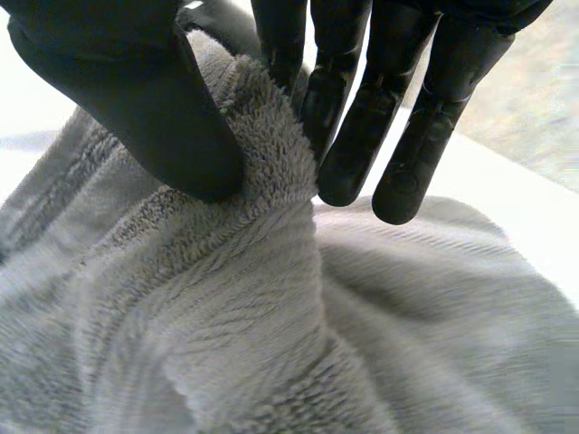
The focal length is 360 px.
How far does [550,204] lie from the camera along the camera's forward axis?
1.851 ft

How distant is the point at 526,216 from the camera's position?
0.527 metres

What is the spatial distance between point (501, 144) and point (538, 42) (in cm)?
18.3

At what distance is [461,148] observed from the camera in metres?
0.705

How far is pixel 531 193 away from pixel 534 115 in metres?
0.164

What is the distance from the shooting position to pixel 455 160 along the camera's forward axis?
66.3 cm

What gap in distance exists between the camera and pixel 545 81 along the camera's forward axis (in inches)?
24.64

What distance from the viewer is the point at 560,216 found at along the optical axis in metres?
0.536

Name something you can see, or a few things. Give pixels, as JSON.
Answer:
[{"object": "cloth", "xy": [262, 181]}]

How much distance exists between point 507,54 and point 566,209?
32.2 cm

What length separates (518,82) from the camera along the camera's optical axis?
2.178 feet

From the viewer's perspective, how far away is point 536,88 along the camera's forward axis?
25.17 inches

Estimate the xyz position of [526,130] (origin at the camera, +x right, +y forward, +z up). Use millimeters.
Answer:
(449, 658, 156)

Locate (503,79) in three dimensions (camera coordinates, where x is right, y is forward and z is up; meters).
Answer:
(0.423, 0.687, 0.263)

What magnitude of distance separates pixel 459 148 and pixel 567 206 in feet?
0.692
